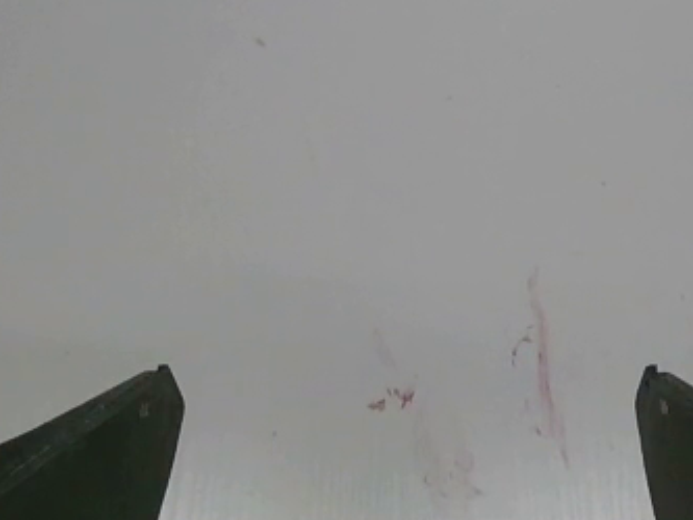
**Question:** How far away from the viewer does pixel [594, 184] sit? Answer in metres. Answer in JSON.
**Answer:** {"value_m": 0.50}

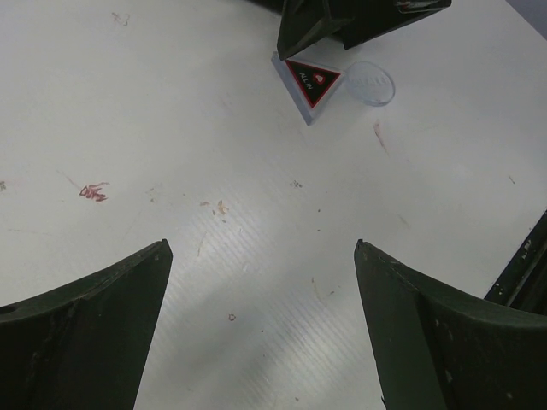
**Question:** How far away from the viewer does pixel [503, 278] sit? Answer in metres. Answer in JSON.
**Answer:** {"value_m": 0.28}

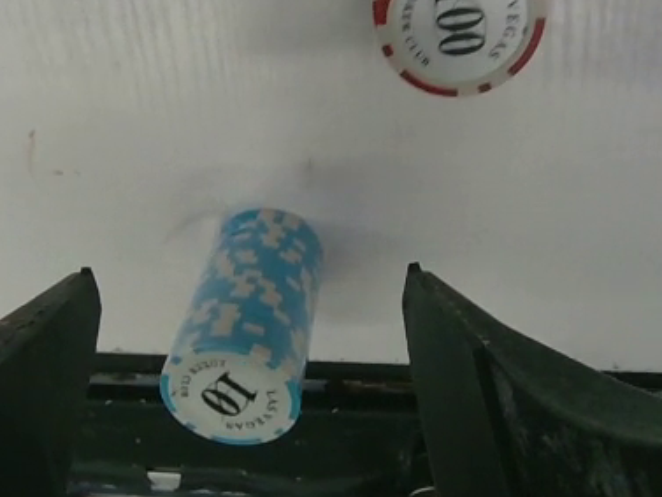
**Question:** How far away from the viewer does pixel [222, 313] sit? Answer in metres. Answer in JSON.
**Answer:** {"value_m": 0.19}

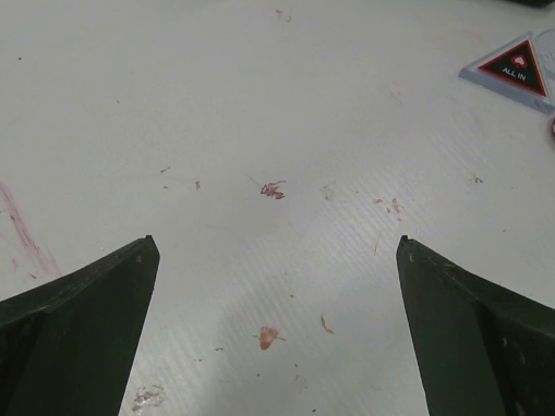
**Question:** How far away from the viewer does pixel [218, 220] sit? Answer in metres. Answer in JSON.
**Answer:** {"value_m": 0.27}

